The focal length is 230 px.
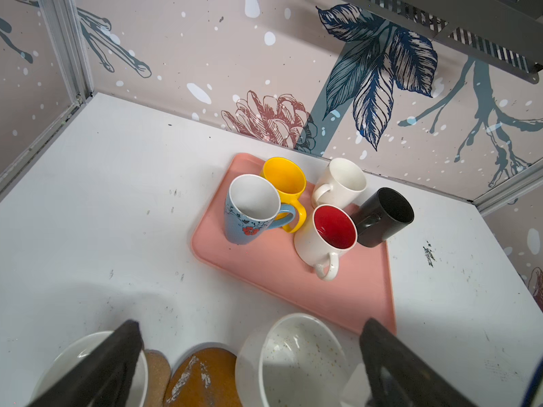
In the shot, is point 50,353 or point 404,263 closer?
point 50,353

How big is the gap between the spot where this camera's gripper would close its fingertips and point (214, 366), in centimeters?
25.2

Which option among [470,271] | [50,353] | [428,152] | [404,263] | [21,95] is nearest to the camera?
[50,353]

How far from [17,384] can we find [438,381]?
1.240 ft

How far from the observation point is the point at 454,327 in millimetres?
487

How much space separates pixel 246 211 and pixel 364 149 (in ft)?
1.44

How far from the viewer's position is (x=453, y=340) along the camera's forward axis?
1.538ft

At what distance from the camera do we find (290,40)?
1.552 feet

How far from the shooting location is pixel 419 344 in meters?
0.44

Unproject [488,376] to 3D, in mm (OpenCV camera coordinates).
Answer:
(380, 286, 452)

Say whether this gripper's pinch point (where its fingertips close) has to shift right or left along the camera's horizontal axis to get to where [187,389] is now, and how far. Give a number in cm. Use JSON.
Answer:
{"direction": "left", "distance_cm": 9.1}

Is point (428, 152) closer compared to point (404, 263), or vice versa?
point (404, 263)

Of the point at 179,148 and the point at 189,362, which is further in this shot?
the point at 179,148

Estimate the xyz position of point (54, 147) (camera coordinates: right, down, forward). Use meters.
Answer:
(-0.398, -0.097, 0.378)

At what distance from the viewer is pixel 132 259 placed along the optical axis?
330mm

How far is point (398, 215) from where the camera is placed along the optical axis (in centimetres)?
49.8

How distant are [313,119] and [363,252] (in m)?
0.33

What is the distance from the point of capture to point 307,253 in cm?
41.7

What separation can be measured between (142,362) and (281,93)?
1.771 ft

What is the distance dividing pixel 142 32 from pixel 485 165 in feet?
3.12

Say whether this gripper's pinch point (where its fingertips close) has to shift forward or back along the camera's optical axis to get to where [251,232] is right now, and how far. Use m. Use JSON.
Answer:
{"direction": "forward", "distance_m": 0.253}

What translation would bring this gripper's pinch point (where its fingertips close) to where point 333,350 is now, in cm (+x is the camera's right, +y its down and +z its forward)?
(6.9, 8.5, 14.0)

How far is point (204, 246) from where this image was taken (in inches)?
15.00

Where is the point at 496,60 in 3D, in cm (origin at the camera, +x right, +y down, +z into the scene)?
(33.4, -20.2, 37.5)

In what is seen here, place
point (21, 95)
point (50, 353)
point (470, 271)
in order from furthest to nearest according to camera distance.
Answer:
point (470, 271), point (21, 95), point (50, 353)

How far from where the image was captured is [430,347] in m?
0.44

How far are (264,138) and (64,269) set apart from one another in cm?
50.6
